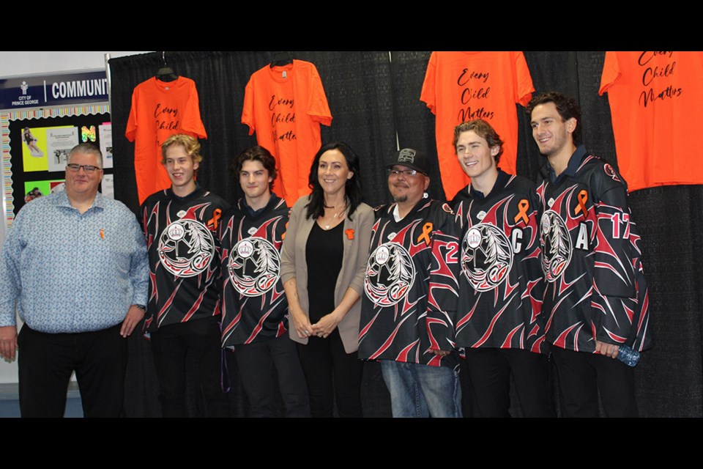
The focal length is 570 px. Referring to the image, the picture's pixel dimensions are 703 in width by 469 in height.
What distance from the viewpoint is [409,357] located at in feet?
8.98

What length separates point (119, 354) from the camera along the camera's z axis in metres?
3.01

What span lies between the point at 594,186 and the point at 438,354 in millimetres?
1027

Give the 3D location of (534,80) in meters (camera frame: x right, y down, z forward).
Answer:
(1.09, -0.92, 3.42)

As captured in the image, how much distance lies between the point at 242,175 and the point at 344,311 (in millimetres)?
990

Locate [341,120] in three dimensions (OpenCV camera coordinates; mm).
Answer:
(-65, -747, 3758)

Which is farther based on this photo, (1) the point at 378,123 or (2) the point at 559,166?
(1) the point at 378,123

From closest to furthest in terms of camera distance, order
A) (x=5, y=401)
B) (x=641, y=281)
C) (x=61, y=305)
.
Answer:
(x=641, y=281)
(x=61, y=305)
(x=5, y=401)

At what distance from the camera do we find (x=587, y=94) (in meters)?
3.29

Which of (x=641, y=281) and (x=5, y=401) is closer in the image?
(x=641, y=281)

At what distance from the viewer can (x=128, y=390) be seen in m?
4.08

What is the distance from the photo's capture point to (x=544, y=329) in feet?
8.57

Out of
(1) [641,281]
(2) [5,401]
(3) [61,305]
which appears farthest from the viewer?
(2) [5,401]

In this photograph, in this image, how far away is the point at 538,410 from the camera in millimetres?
2514

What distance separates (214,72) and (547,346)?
284cm

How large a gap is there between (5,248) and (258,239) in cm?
131

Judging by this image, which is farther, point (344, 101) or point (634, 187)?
point (344, 101)

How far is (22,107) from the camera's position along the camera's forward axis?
4.55 m

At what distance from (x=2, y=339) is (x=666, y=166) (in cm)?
356

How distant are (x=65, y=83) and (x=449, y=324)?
361cm

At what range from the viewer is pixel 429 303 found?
273 centimetres

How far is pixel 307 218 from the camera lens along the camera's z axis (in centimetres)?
296

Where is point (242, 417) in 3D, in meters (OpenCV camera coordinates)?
(-0.74, 1.23, 3.86)
